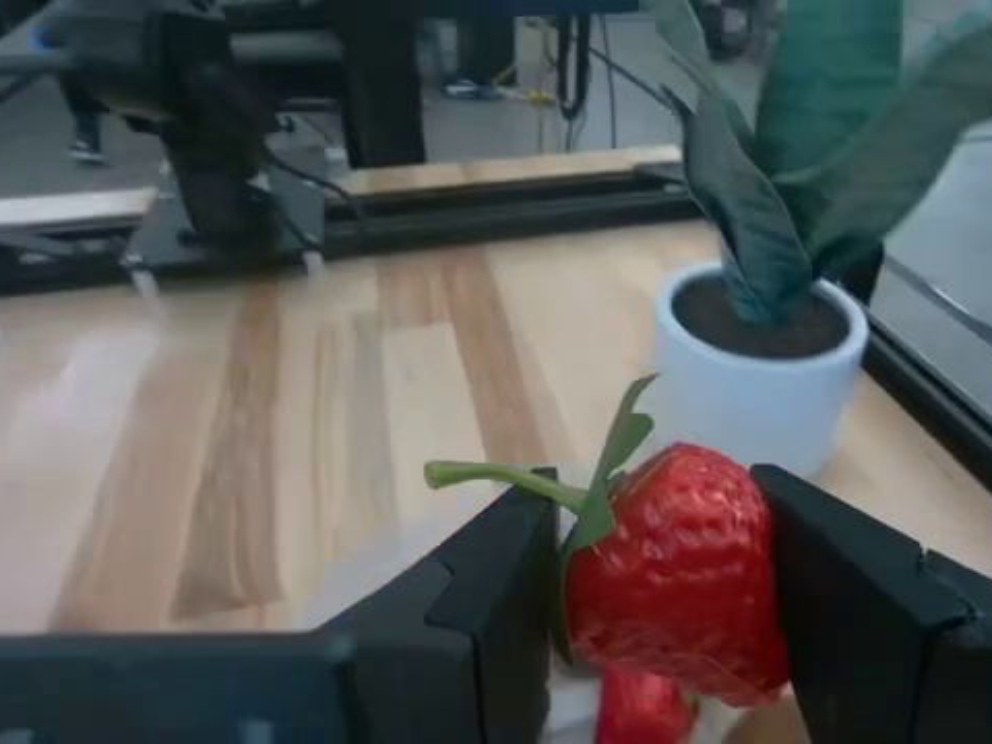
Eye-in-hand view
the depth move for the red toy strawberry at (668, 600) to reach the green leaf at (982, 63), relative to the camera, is farther
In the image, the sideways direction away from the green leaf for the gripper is left.
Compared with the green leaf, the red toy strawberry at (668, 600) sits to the left in the photo.
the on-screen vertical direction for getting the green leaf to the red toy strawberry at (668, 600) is down
